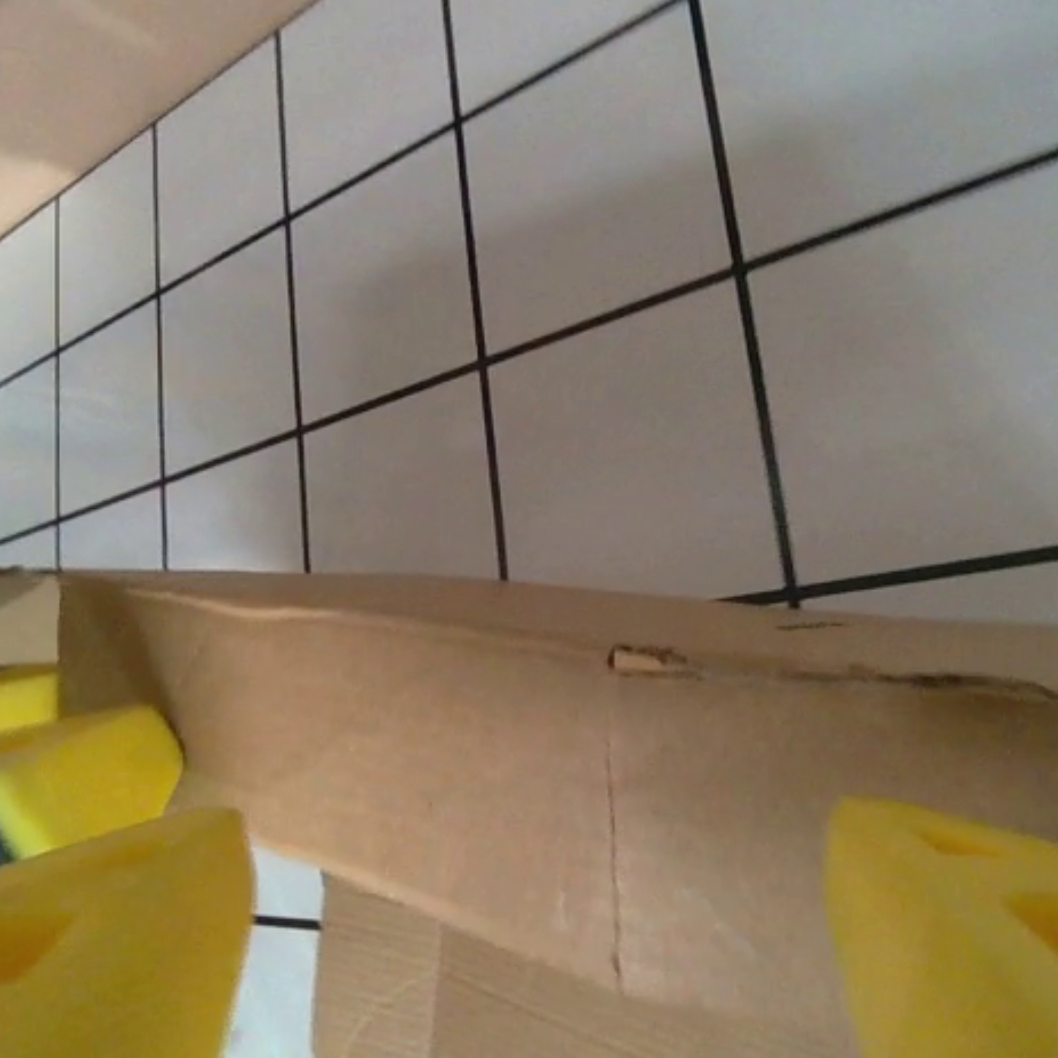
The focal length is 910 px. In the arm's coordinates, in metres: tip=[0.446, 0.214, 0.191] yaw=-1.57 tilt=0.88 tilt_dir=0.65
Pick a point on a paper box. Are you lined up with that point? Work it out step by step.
Paper box: at (563, 796)
Where the gripper would land if lowered straight down: (659, 821)
Offset right in the image: about -0.013 m
Offset up in the image: about 0.003 m
Image right, in the arm's axes = (cos(yaw), sin(yaw)) = (cos(-1.57), sin(-1.57)) = (0.001, -1.000)
Image up, in the arm's axes = (-sin(yaw), cos(yaw)) = (1.000, 0.001)
Move = offset right * image right + offset up * image up = -0.013 * (0.001, -1.000) + 0.003 * (1.000, 0.001) = (0.003, 0.013) m
New position = tip + move = (0.446, 0.214) + (0.003, 0.013) = (0.449, 0.227) m
Length of the move = sqrt(0.003^2 + 0.013^2) = 0.013 m
Lined up (within 0.02 m)? 0.013 < 0.02, so yes
